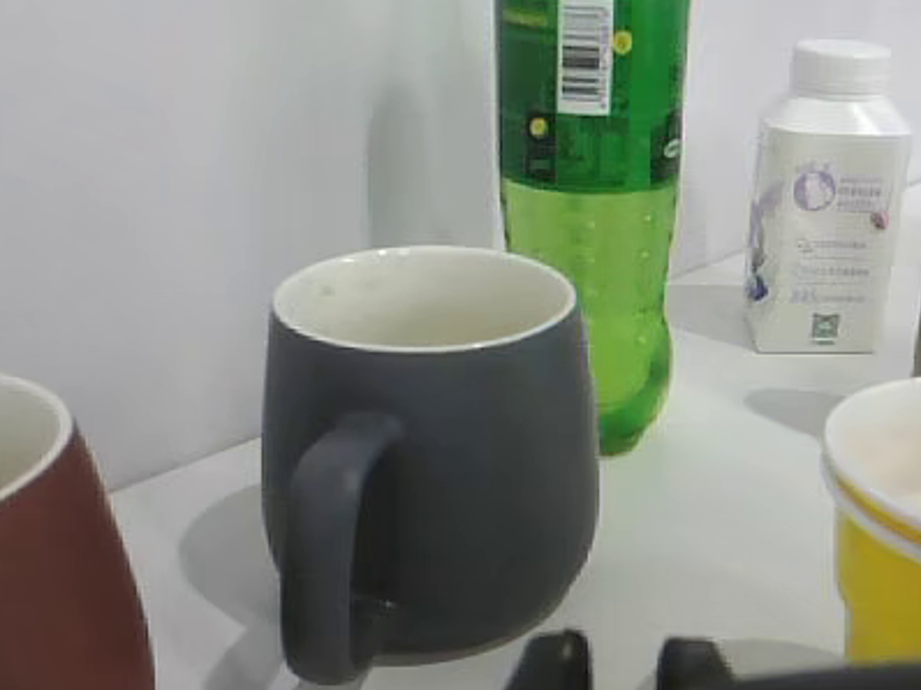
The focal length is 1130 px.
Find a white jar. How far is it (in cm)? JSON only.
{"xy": [834, 140], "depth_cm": 44.1}
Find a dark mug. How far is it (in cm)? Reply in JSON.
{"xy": [426, 450], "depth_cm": 26.3}
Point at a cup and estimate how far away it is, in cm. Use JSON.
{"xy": [1, 635], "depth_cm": 19.7}
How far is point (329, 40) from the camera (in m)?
0.381
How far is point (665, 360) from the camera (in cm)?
39.6
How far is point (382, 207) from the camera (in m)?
0.418
